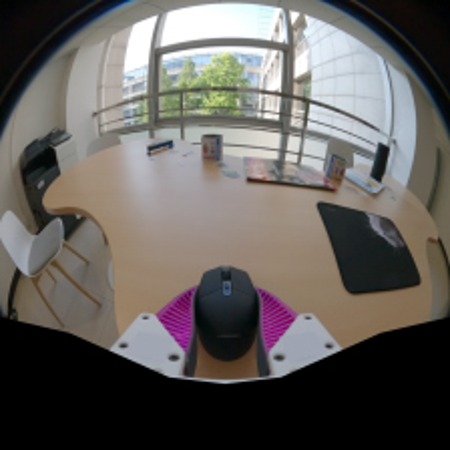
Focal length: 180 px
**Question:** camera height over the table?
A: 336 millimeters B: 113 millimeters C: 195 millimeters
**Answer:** C

